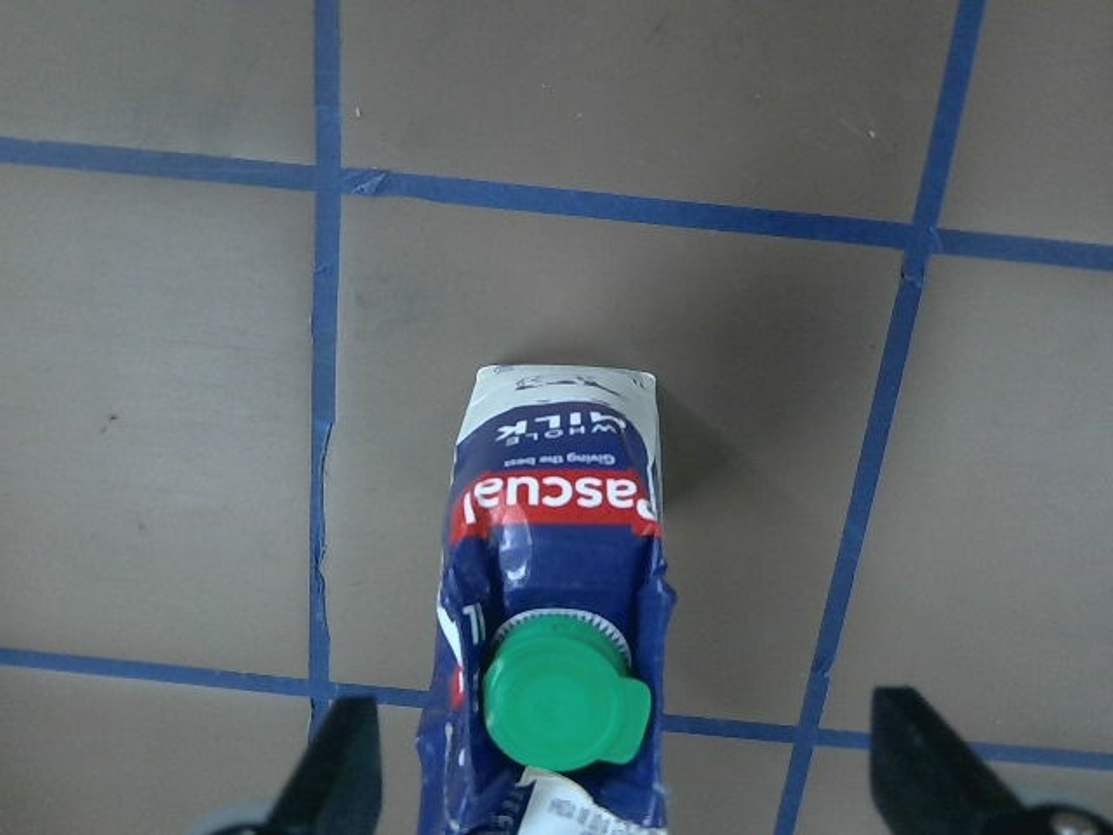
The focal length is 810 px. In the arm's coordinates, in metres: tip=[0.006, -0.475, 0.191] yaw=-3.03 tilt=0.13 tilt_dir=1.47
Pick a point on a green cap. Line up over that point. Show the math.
Green cap: pixel (566, 708)
Where the gripper would land: (618, 694)
Error right in the image ≈ -0.011 m
Error up in the image ≈ -0.003 m
Image right, in the arm's axes = (cos(yaw), sin(yaw)) = (cos(-3.03), sin(-3.03)) = (-0.994, -0.111)
Image up, in the arm's axes = (-sin(yaw), cos(yaw)) = (0.111, -0.994)
Move = error right × image right + error up × image up = -0.011 × (-0.994, -0.111) + (-0.003) × (0.111, -0.994) = (0.011, 0.004) m
Goal = tip + move = (0.006, -0.475) + (0.011, 0.004) = (0.017, -0.471) m
Length of the move = √(0.011² + 0.004²) = 0.012 m
Lined up before the move (within 0.02 m)? 0.012 < 0.02, so yes
